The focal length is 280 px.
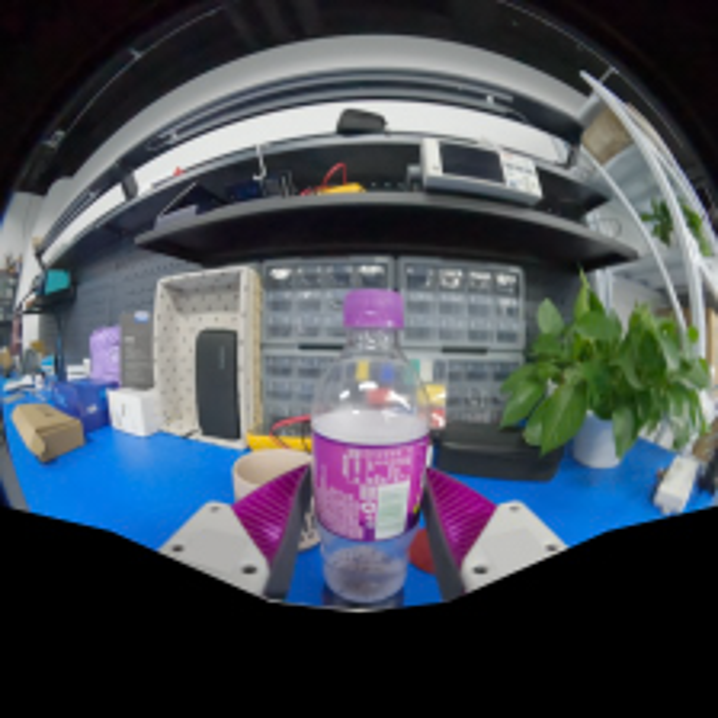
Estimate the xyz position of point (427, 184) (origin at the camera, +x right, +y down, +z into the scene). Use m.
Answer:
(0.108, -0.277, 0.376)

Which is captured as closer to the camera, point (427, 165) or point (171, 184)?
point (427, 165)

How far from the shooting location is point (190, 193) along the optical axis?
497 millimetres

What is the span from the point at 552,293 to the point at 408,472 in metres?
0.819

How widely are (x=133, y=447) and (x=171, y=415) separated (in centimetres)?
15.0

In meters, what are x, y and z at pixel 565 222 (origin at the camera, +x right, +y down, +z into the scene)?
(0.386, -0.254, 0.368)

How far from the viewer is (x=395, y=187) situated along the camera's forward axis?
68.4cm

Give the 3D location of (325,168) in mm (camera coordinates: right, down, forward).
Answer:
(-90, -490, 600)

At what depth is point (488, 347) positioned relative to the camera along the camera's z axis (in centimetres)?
52.8

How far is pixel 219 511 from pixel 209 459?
1.345 feet

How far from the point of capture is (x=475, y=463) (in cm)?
38.7

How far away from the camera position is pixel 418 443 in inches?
4.65

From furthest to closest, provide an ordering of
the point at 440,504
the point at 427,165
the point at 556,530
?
the point at 427,165
the point at 556,530
the point at 440,504

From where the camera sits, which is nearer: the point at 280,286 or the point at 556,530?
the point at 556,530

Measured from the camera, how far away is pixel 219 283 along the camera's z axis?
1.725ft

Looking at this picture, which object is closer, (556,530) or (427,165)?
(556,530)

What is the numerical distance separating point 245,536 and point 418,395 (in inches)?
3.67

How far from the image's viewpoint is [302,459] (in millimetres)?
295

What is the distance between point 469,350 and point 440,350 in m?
0.061

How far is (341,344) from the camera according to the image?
554mm

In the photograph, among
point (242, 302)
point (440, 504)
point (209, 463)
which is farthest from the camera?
point (242, 302)

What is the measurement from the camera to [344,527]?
0.383ft

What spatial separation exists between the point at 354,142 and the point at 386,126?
10.6cm
